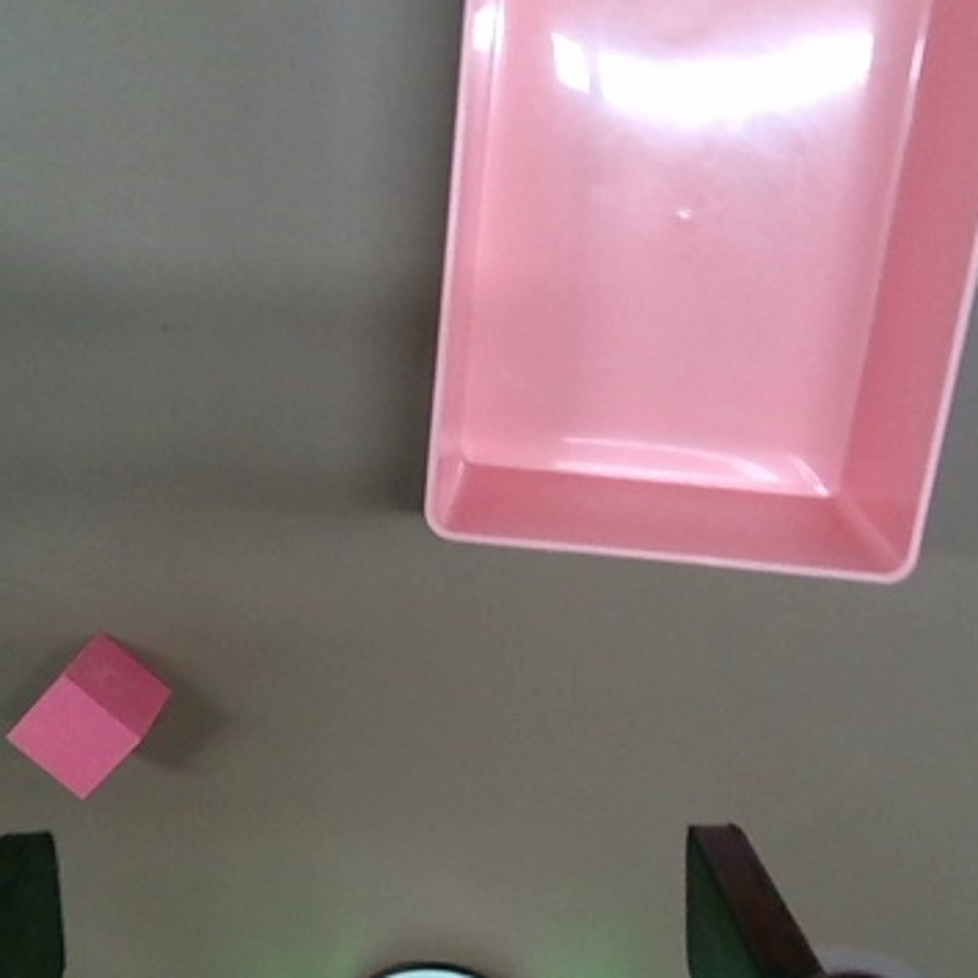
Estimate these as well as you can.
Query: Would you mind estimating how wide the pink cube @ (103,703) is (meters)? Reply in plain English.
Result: Edge to edge, the pink cube @ (103,703) spans 0.080 meters.
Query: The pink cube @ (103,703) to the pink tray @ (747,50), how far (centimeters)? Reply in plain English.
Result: The Euclidean distance from the pink cube @ (103,703) to the pink tray @ (747,50) measures 50.9 centimeters.
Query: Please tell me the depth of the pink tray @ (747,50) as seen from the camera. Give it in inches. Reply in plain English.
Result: From the lens, the pink tray @ (747,50) is about 21.6 inches away.
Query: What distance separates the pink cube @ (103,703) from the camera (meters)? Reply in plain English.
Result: The pink cube @ (103,703) lies at roughly 0.624 meters from the camera.
